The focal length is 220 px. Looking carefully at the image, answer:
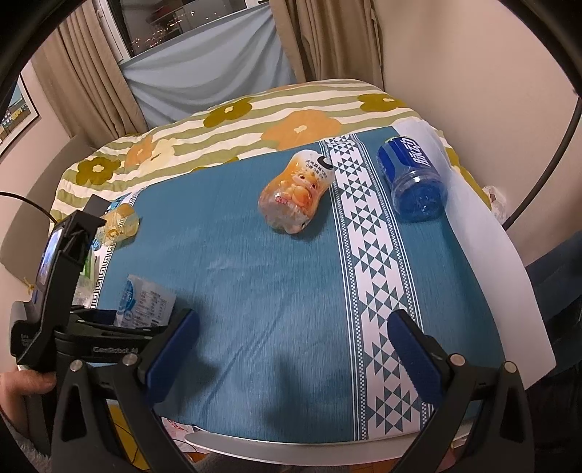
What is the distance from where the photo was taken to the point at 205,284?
244mm

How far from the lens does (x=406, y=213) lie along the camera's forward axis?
222 mm

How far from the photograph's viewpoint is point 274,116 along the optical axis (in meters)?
0.794

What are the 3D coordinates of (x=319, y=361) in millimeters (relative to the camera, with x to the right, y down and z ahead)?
(24, 99, 177)

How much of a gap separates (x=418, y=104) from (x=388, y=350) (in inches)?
44.05

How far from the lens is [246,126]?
2.626 feet

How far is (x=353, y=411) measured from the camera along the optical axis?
0.146m

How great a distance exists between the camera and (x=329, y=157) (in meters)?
0.318

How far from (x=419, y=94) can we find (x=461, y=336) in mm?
1077

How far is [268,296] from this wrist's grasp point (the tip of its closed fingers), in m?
0.096

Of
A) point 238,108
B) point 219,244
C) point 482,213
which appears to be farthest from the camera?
point 238,108

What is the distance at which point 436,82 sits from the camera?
1.880 ft

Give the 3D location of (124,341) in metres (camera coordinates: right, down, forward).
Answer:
(-0.125, 0.070, 0.120)

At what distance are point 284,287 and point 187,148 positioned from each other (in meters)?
0.884

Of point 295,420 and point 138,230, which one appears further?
point 138,230

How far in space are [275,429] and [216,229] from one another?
0.245 meters

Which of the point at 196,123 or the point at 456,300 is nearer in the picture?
the point at 456,300

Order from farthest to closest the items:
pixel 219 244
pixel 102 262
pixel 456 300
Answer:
pixel 102 262 > pixel 219 244 > pixel 456 300

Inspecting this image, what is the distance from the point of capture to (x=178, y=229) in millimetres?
305

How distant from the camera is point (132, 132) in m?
1.159

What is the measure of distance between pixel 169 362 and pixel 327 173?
23.2 centimetres

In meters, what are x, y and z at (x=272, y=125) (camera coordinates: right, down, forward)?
(-0.076, -0.474, 0.766)

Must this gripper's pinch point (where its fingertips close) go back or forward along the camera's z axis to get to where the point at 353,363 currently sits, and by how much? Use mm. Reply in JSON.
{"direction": "forward", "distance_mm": 41}

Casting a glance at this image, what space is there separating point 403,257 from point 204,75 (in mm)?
1579

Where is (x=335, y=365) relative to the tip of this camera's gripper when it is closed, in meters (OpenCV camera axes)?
(0.036, 0.065, 0.043)

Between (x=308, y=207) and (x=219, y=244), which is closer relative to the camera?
(x=308, y=207)

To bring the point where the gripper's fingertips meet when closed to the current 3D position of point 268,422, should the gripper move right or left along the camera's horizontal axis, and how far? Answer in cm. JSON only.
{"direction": "left", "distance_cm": 2.2}
